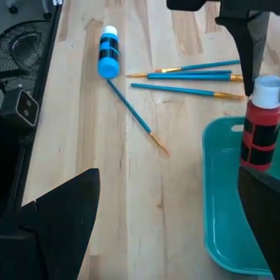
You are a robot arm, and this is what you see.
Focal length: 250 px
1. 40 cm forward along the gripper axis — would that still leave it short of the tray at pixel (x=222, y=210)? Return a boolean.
False
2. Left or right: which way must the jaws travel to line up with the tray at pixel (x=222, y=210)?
right
